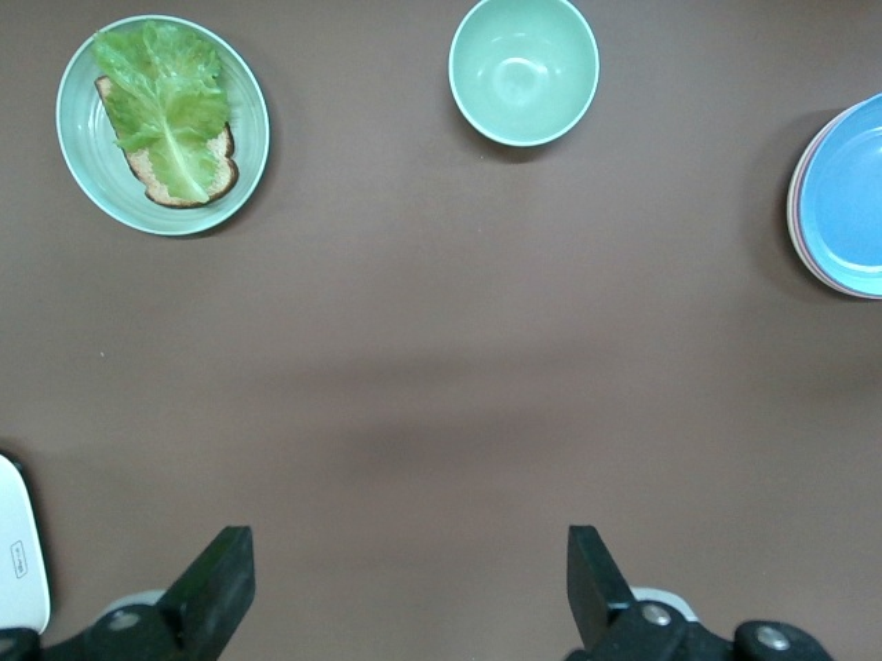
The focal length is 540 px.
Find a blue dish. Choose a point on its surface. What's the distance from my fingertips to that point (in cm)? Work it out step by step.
Where the fingertips would meet: pixel (411, 538), depth ≈ 16.4 cm
Blue dish: pixel (844, 193), depth ≈ 53.6 cm
Forward = object depth - fingertip depth = 53.6 - 16.4 = 37.2 cm
Right of the fingertips ≈ 41.4 cm
Down from the fingertips ≈ -20.7 cm
Total distance = √(forward² + right² + down²) = √(37.2² + 41.4² + (-20.7)²) = 59.4 cm
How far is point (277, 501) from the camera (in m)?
0.59
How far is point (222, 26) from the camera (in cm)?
51.4
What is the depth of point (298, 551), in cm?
60.3
